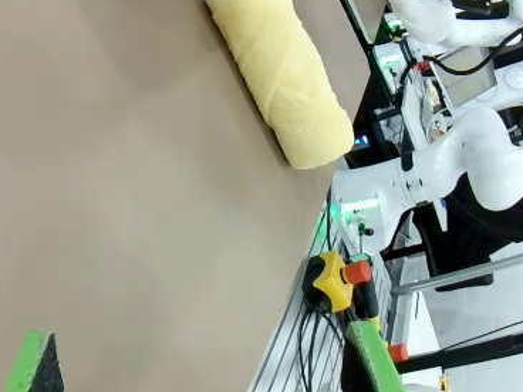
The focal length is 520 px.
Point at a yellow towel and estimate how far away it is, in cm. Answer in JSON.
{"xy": [279, 60], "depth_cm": 48.9}
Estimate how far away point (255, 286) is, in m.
0.43
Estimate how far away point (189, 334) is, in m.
0.34
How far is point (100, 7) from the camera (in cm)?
36.0
